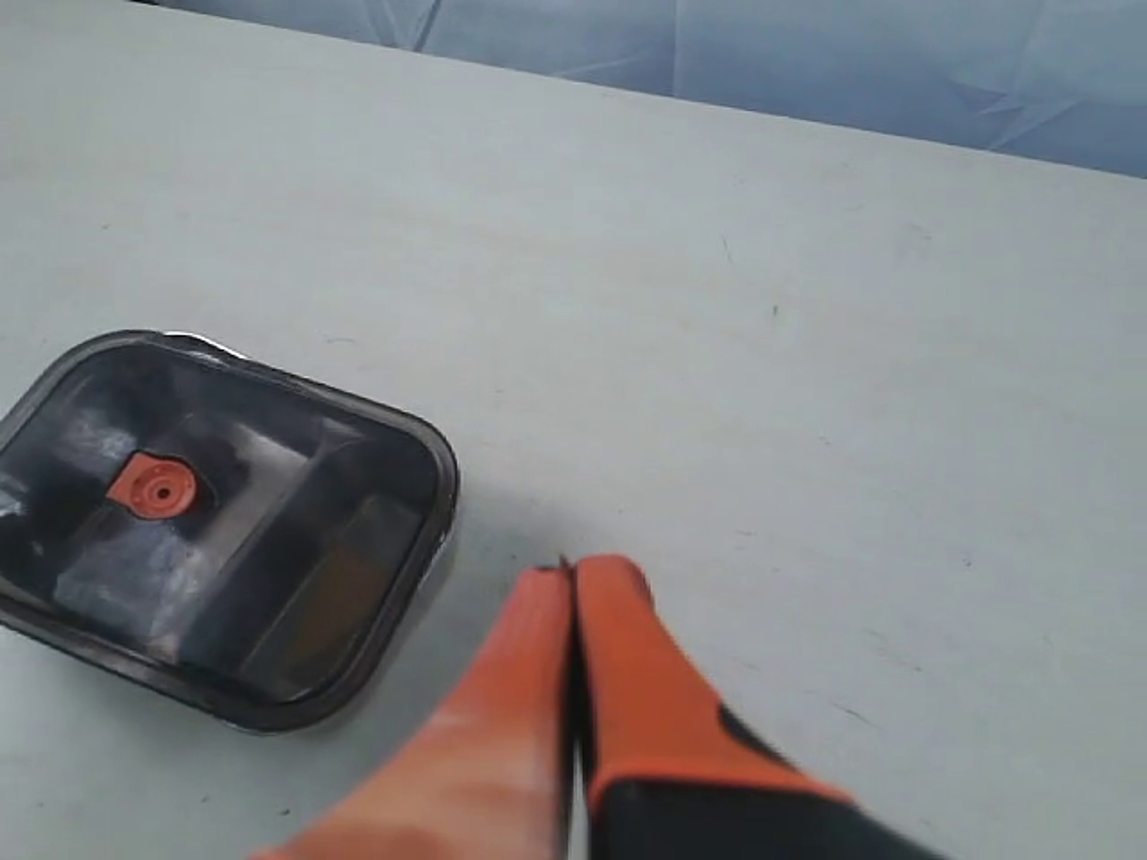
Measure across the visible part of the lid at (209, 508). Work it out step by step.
Physical size: about 16.6 cm
Opposite edges: (136, 681), (270, 368)
Size in the image = sqrt((270 - 136)^2 + (681 - 368)^2) = 340 px
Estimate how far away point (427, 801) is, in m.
0.067
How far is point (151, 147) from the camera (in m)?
0.668
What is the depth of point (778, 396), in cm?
52.6
